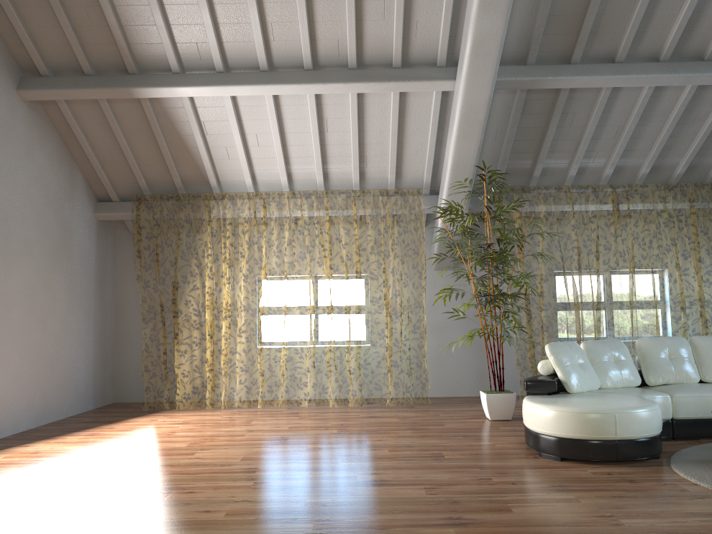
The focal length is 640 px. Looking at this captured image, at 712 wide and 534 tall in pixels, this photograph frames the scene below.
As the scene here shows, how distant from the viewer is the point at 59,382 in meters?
6.85

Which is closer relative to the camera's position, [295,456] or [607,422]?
[607,422]

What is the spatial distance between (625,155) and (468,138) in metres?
2.29

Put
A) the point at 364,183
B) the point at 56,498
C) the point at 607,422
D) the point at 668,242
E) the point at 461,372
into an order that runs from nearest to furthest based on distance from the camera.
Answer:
the point at 56,498, the point at 607,422, the point at 364,183, the point at 461,372, the point at 668,242

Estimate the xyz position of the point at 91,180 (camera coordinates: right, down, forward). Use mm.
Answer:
(-3172, -1045, 7655)

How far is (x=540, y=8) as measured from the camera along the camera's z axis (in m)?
5.62

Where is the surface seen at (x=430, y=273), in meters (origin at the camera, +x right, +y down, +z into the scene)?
(0.98, 0.09, 8.41)

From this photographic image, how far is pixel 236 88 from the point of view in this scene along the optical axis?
6.10 metres

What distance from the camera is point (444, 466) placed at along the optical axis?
14.0 feet

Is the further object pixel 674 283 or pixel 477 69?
pixel 674 283

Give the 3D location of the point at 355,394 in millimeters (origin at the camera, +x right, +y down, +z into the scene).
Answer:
(-8, 2818, 14040)

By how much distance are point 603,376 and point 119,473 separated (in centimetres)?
384

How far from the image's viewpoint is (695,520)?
3.04m

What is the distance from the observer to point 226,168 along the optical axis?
7.49 metres

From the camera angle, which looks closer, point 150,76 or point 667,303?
point 150,76

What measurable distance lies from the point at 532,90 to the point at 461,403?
3.63 meters

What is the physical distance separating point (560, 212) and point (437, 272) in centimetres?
562

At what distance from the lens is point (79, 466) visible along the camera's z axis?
449 centimetres

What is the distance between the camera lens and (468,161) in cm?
656

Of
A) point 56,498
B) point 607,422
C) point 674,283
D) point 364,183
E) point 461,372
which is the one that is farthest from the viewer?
point 674,283

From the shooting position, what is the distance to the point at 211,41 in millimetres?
5869

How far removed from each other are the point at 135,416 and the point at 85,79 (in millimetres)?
3554

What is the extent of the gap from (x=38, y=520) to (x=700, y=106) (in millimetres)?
6961
